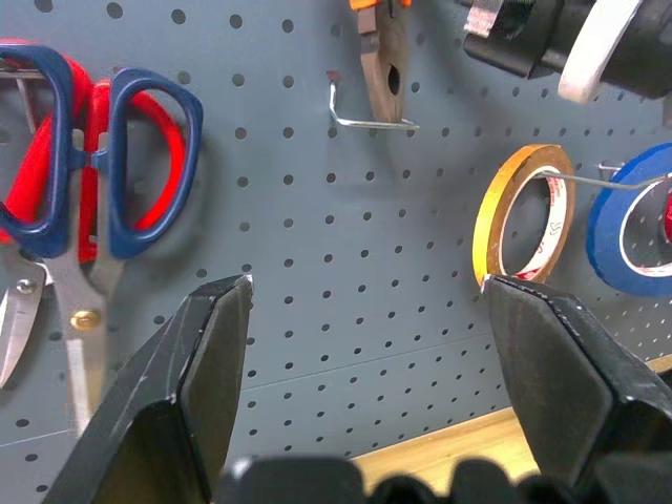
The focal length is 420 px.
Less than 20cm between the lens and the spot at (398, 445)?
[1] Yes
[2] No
2
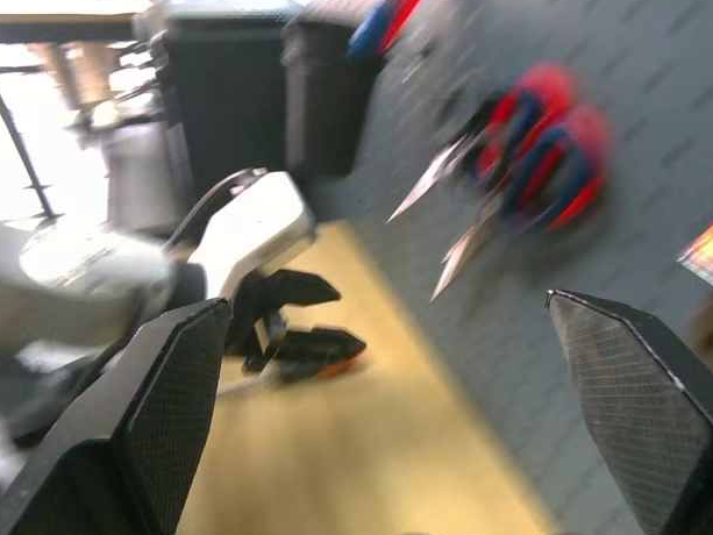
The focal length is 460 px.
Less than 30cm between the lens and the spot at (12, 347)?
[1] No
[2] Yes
2
